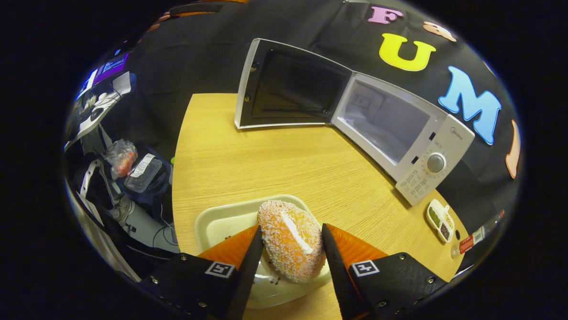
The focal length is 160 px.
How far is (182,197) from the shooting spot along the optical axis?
183 millimetres

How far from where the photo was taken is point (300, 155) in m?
0.331

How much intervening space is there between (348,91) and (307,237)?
18.61 inches

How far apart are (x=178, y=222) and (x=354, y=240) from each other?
0.207 metres

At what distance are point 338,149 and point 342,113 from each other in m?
0.164

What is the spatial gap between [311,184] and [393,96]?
33.1 cm

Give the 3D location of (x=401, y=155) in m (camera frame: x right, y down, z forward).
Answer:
(0.322, -0.017, 0.330)

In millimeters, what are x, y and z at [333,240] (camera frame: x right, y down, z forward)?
(39, 73, 102)

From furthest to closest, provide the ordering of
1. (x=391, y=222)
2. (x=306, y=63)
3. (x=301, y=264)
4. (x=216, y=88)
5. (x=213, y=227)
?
(x=216, y=88) → (x=306, y=63) → (x=391, y=222) → (x=213, y=227) → (x=301, y=264)

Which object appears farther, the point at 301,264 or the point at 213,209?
the point at 213,209

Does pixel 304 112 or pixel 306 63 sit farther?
pixel 304 112

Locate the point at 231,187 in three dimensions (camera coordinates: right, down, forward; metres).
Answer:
(-0.082, 0.048, 0.223)

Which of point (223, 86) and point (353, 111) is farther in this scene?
point (223, 86)

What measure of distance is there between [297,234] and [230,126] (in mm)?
325

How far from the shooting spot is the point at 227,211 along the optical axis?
182 millimetres

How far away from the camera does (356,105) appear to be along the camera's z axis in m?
0.429

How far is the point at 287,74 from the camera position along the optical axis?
29.4cm

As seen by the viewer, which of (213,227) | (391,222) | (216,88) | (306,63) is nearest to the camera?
(213,227)

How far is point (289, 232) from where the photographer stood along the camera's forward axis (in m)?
0.111

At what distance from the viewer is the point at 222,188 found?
0.216m

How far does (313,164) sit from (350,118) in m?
0.276

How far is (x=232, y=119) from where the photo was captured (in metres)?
0.384

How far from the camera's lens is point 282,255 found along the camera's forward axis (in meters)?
0.099
